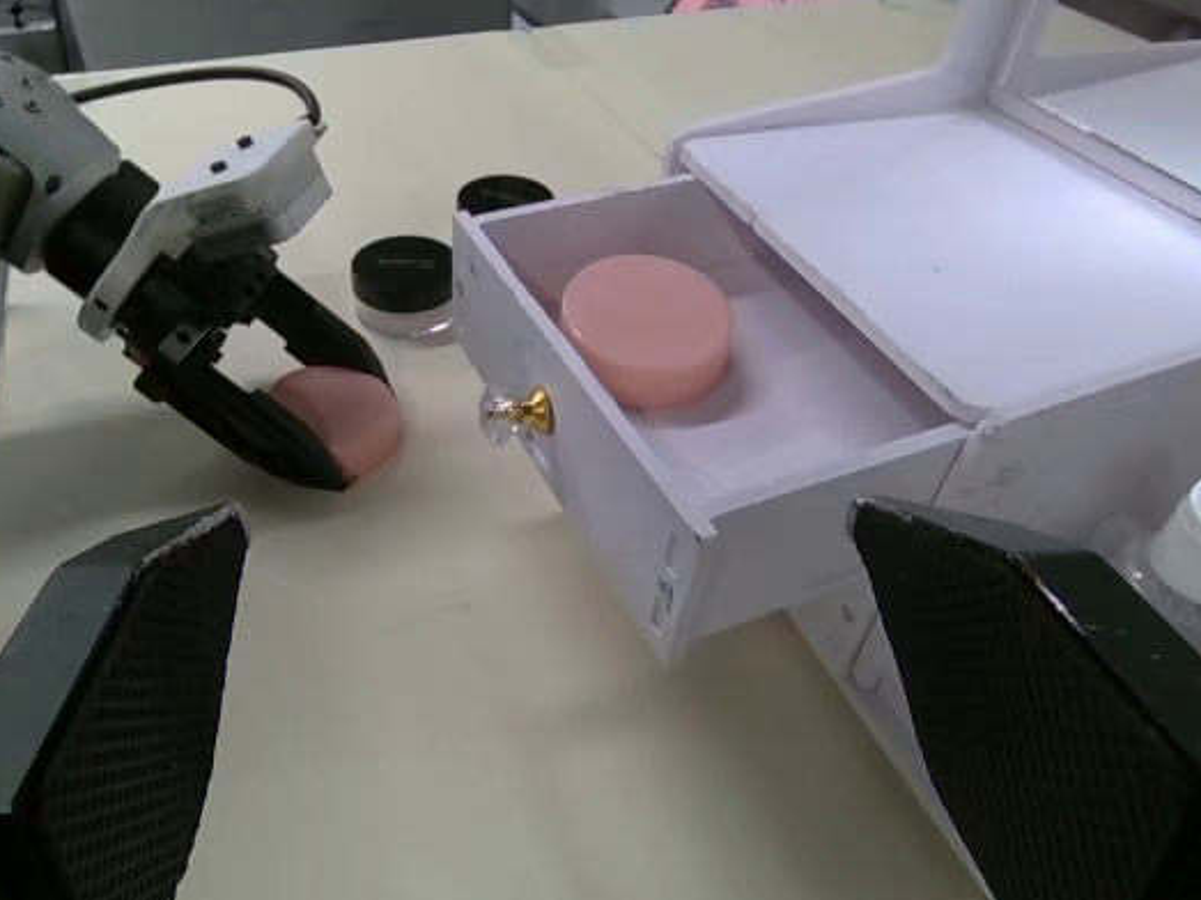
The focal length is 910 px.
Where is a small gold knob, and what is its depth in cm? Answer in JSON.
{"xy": [508, 416], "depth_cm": 24.5}
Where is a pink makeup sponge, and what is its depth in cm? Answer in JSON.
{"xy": [646, 320], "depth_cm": 26.9}
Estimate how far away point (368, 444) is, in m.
0.354
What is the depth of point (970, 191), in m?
0.285
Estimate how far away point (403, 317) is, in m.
0.421
